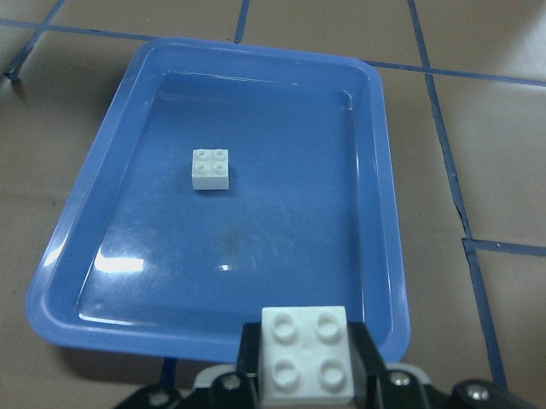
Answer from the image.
Report the depth value at the surface at x=189, y=43. Answer in cm. Roughly is fine. Leave out the unit.
=> 44
distance camera the surface at x=523, y=319
Answer in cm. Roughly is fine. Leave out the unit.
=> 32
Could you estimate how far the surface at x=468, y=23 is from the camera? Answer in cm. Roughly is fine. Leave out the unit.
=> 57
In three-dimensional space, how far apart are the surface at x=189, y=43 and the surface at x=168, y=246? Answer in cm. Roughly is fine. Leave out the unit.
=> 24
Which one is closer to the lens, the surface at x=142, y=169 or the surface at x=119, y=318, in this image?
=> surface at x=119, y=318
In this picture, how far from the camera is the surface at x=168, y=246? Answer in cm. Roughly is fine. Leave out the unit.
=> 33
